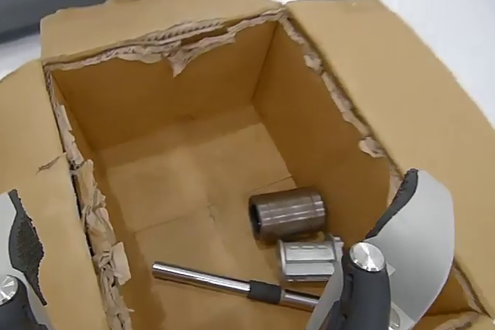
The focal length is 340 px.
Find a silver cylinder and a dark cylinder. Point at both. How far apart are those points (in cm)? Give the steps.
Silver cylinder: at (308, 257), depth ≈ 33.5 cm
Dark cylinder: at (287, 214), depth ≈ 34.9 cm
Difference across the image ≈ 4.4 cm
Depth difference = 34.9 - 33.5 = 1.4 cm
Distance = √(difference across the image² + depth difference²) = √(4.4² + 1.4²) = 4.6 cm
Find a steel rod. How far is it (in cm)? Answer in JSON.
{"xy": [218, 281], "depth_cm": 35.1}
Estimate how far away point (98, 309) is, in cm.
20.7
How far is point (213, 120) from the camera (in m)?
0.44
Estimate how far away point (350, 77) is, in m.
0.29
